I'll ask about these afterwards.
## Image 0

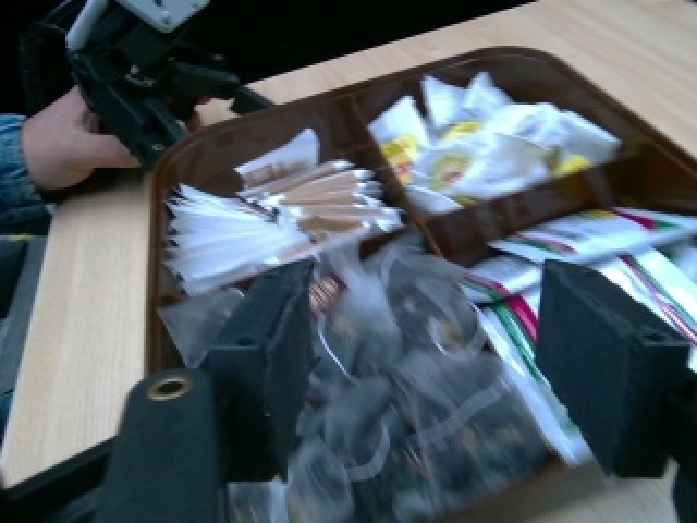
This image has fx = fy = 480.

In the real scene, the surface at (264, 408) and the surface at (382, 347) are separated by 4.4 inches, point to point.
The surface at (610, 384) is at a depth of 2.9 inches.
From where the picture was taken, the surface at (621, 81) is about 14.3 inches away.
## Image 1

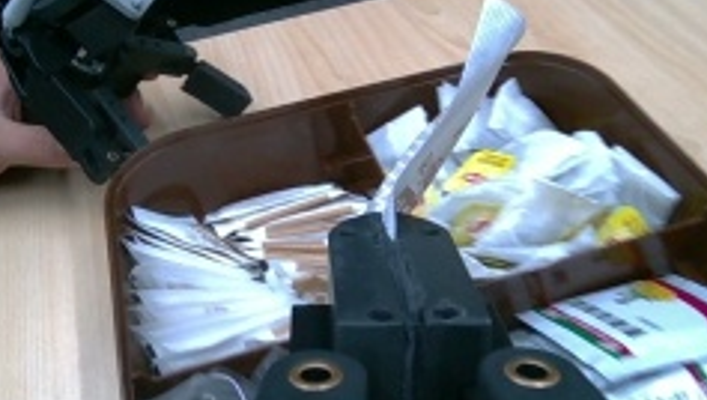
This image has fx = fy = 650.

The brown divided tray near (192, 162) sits 12.8 inches from the camera.
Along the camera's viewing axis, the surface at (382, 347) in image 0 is 7.1 inches out.
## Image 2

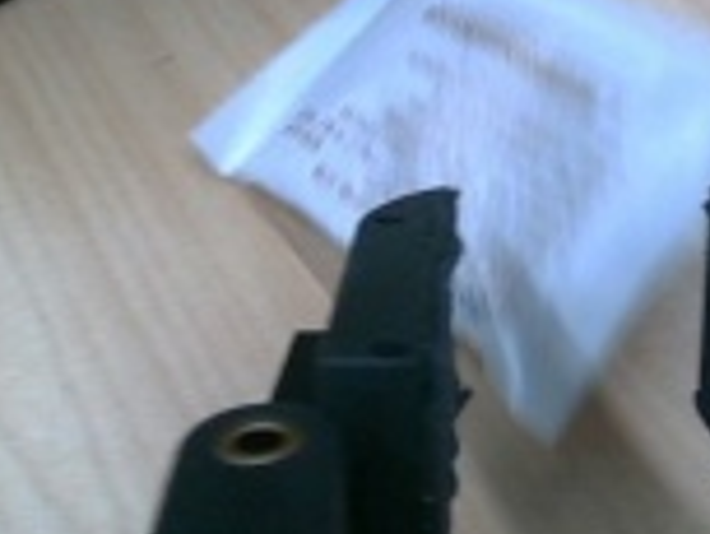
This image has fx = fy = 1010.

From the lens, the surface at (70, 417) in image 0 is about 10.0 inches away.
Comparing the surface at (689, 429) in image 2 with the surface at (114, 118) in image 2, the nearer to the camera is the surface at (689, 429) in image 2.
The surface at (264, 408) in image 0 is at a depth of 2.9 inches.
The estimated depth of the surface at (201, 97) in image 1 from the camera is 15.8 inches.
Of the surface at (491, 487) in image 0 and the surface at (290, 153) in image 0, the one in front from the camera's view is the surface at (491, 487) in image 0.
